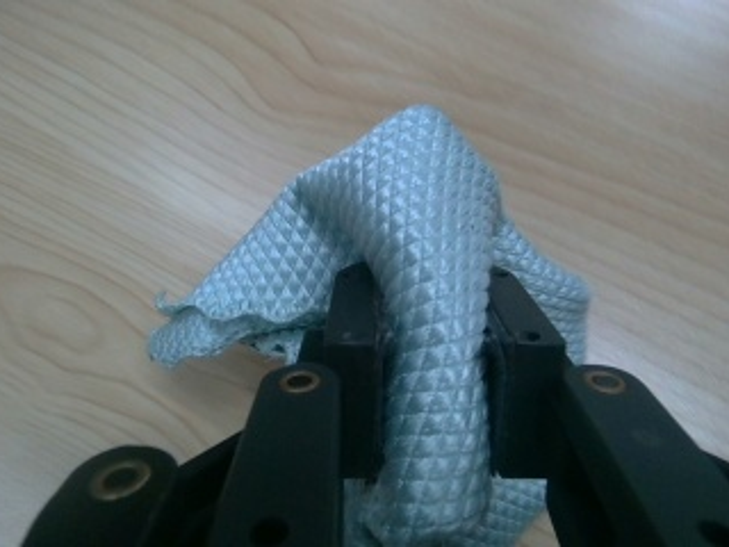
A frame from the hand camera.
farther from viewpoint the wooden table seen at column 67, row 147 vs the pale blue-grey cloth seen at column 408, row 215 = the wooden table
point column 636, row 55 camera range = 18 centimeters
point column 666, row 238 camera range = 15 centimeters
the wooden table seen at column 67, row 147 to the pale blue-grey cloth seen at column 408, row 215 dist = 14 centimeters
